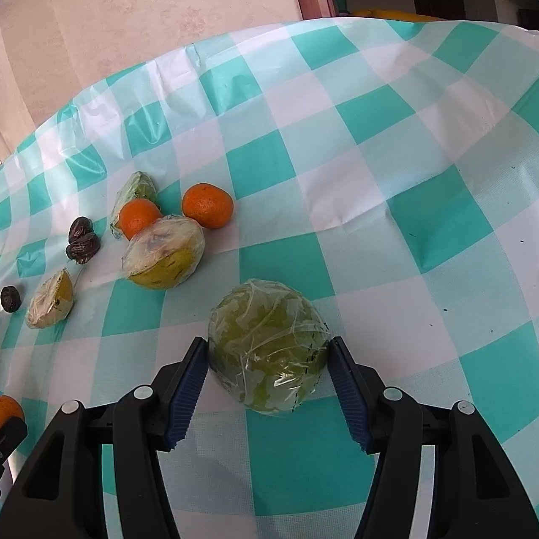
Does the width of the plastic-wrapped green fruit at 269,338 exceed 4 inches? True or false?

False.

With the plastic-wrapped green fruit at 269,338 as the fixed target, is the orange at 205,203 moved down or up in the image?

down

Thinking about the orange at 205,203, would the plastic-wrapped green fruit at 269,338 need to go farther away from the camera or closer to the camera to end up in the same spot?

farther

